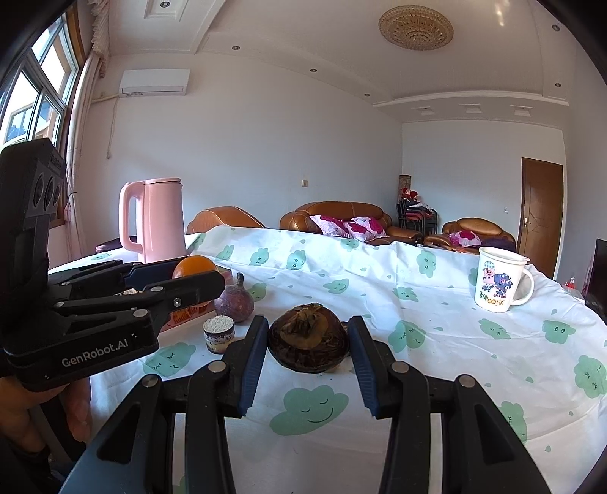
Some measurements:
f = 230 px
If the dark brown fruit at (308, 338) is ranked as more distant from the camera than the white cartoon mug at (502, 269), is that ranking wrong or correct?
Wrong
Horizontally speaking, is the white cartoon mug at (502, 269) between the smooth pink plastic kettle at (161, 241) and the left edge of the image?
No
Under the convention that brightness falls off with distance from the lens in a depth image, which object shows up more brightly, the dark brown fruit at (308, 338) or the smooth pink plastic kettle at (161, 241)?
The dark brown fruit
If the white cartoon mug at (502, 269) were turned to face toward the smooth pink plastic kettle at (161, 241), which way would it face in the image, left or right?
Left
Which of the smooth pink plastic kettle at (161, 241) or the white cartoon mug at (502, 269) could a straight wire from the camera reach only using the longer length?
The smooth pink plastic kettle
